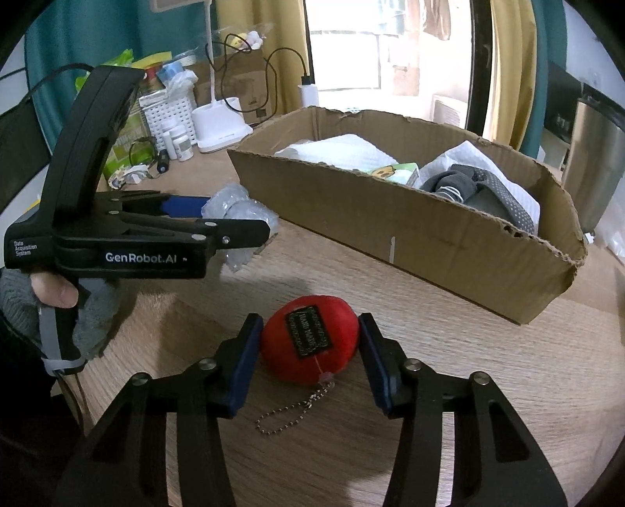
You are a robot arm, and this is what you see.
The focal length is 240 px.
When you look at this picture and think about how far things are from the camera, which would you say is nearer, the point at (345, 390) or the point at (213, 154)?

the point at (345, 390)

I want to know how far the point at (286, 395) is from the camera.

Close to 11.0 centimetres.

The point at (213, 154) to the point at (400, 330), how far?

About 37.7 centimetres apart.

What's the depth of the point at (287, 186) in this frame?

I'd say 16.3 centimetres.

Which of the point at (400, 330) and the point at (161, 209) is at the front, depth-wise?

Going with the point at (400, 330).

